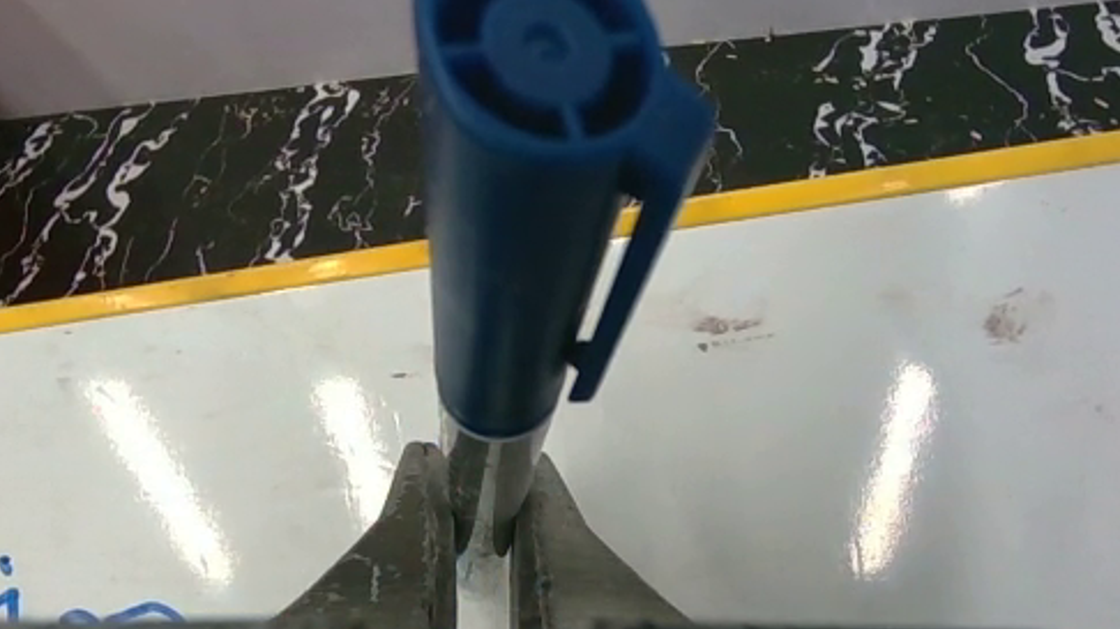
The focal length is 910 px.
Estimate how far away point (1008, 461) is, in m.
0.168
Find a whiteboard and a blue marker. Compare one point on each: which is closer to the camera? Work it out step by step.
Whiteboard: pixel (932, 408), depth ≈ 17.1 cm
Blue marker: pixel (556, 114), depth ≈ 4.8 cm
Comparison: 4.8 < 17.1
Closer: blue marker
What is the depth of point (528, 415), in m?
0.083
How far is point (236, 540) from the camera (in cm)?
20.3
